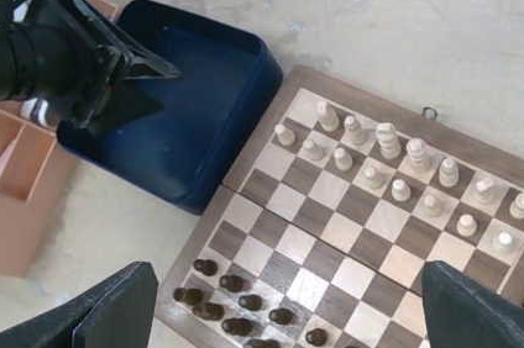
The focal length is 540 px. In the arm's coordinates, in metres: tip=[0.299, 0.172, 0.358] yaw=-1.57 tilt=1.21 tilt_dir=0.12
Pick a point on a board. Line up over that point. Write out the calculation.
Board: at (328, 246)
Spot straight below the gripper: (414, 343)
Error right in the image ≈ -0.068 m
Error up in the image ≈ 0.087 m
Image right, in the arm's axes = (cos(yaw), sin(yaw)) = (cos(-1.57), sin(-1.57)) = (0.001, -1.000)
Image up, in the arm's axes = (-sin(yaw), cos(yaw)) = (1.000, 0.001)
Move = error right × image right + error up × image up = -0.068 × (0.001, -1.000) + 0.087 × (1.000, 0.001) = (0.087, 0.068) m
Goal = tip + move = (0.299, 0.172) + (0.087, 0.068) = (0.386, 0.240) m
Length of the move = √(0.087² + 0.068²) = 0.110 m
Lined up before moving (within 0.02 m)? 0.110 ≥ 0.02, so no
